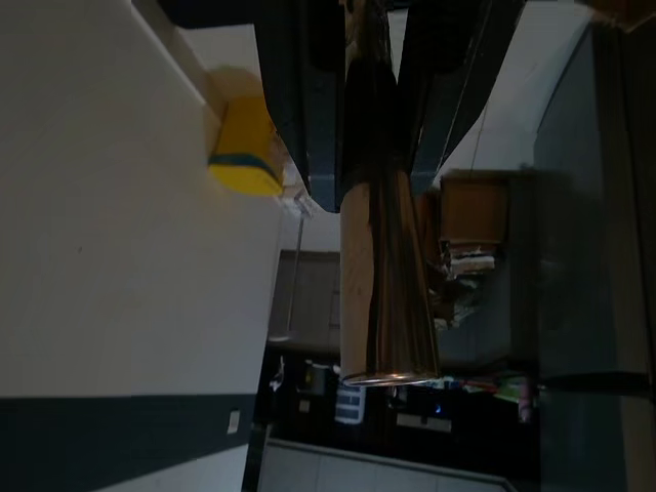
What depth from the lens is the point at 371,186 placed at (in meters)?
0.07

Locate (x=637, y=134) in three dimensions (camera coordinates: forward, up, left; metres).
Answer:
(0.743, 0.221, -0.565)

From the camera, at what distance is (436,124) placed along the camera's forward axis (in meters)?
0.07

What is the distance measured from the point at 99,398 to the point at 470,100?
0.95 metres

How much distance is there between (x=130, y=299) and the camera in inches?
35.25

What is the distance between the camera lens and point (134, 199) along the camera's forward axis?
89.9 cm

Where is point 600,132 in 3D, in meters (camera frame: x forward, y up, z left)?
(0.763, 0.231, -0.511)

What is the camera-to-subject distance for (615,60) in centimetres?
79.1

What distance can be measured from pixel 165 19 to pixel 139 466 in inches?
40.97

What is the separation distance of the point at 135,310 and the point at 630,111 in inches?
42.92

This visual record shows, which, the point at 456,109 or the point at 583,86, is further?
the point at 583,86

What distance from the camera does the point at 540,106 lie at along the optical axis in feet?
3.52

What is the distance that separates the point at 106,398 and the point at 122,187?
44.5 cm

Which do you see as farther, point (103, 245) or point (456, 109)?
point (103, 245)

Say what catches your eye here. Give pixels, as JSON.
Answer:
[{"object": "shiny metal broom pole", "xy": [384, 297]}]

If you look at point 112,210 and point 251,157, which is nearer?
point 112,210

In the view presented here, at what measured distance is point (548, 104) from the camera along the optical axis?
3.467 feet

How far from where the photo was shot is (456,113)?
72mm
